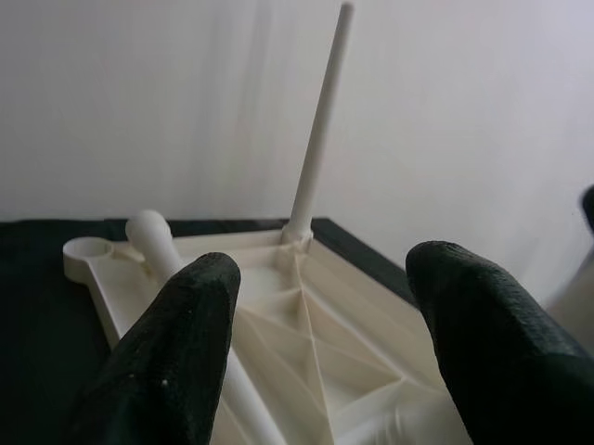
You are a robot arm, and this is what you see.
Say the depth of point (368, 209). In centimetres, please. 82.9
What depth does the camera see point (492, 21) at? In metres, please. 0.778
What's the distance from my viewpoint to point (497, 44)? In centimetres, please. 80.4
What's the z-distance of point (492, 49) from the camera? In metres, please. 0.802
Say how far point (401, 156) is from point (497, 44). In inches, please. 12.5
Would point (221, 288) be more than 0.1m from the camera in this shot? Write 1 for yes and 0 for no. 0
